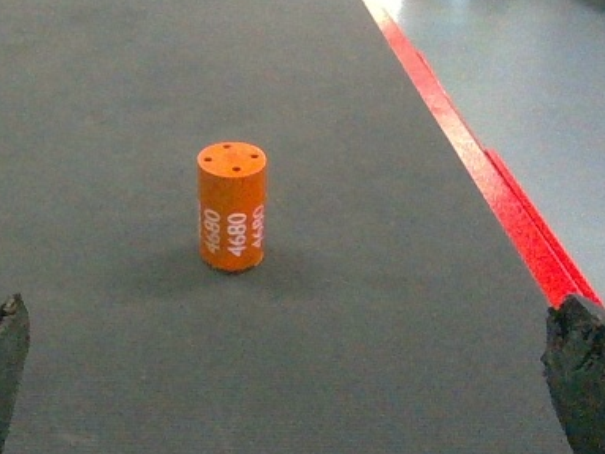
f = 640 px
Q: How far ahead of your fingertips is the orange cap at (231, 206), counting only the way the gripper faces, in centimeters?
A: 26.5
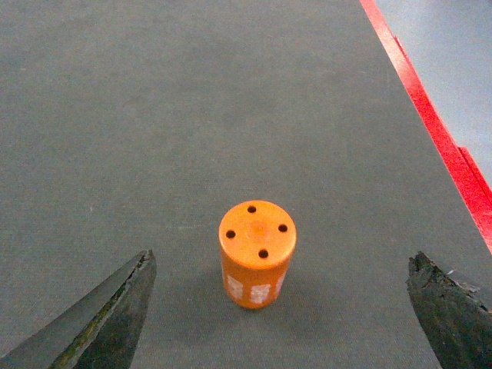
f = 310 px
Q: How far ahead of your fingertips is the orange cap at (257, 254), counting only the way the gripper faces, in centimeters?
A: 5.3
